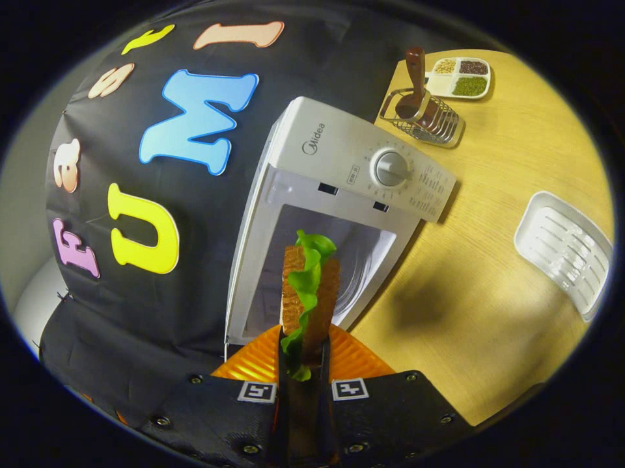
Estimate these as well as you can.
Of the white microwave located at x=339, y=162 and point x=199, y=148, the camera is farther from point x=199, y=148.
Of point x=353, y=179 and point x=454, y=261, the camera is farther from point x=454, y=261.
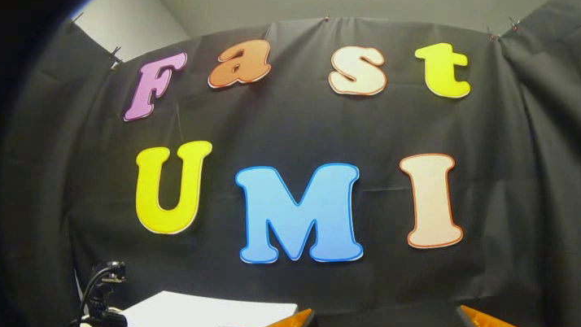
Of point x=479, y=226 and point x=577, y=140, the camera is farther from point x=479, y=226.
